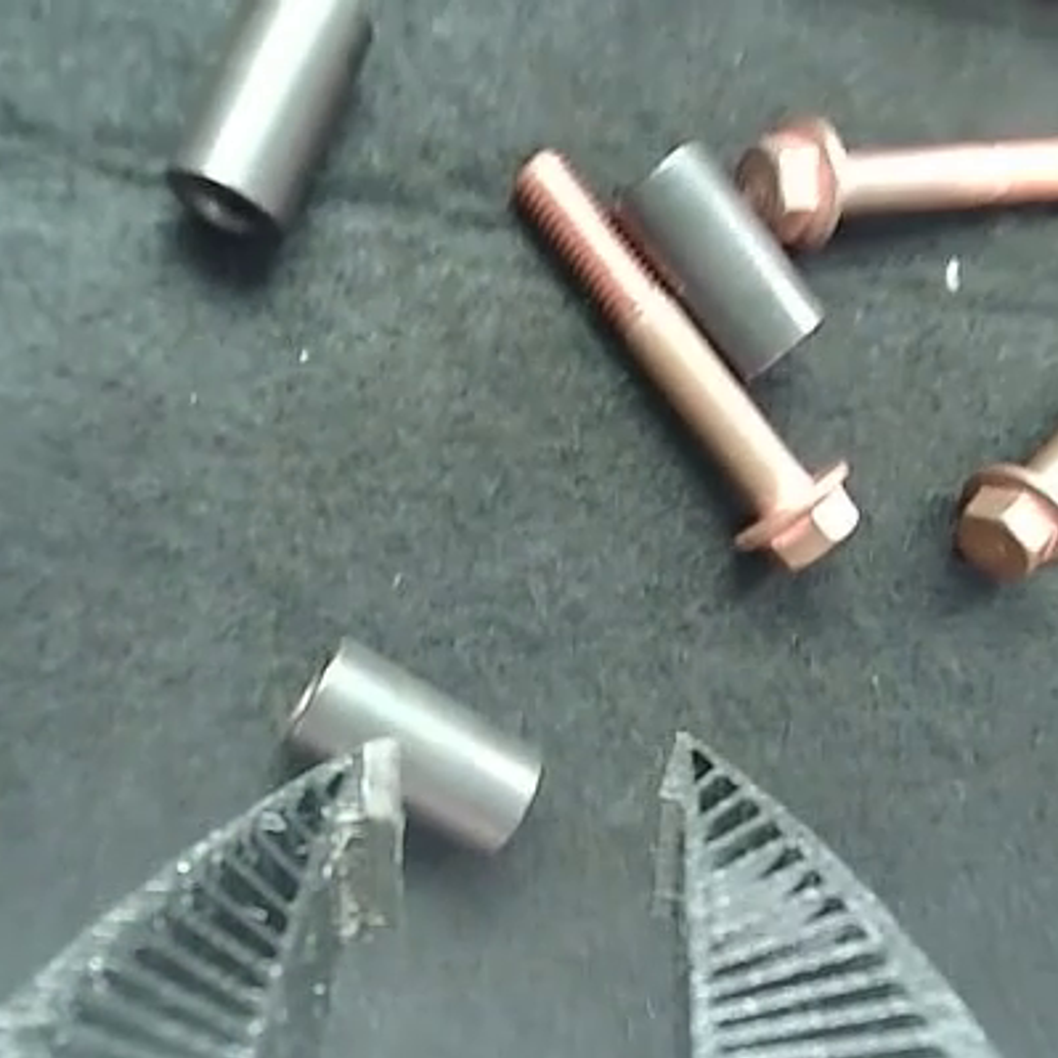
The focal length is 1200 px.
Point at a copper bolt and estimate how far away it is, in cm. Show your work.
Location: (810, 515)
Edge pixels: (517, 206), (828, 547)
Apparent size = √((828 − 517)² + (547 − 206)²) = 462 px
Actual size ≈ 7.0 cm
Distance from the camera = focal length × actual size ÷ apparent size = 1200 × 7.0 ÷ 462 = 18.2 cm
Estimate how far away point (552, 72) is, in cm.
18.7
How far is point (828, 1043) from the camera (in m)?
0.088
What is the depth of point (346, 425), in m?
0.177
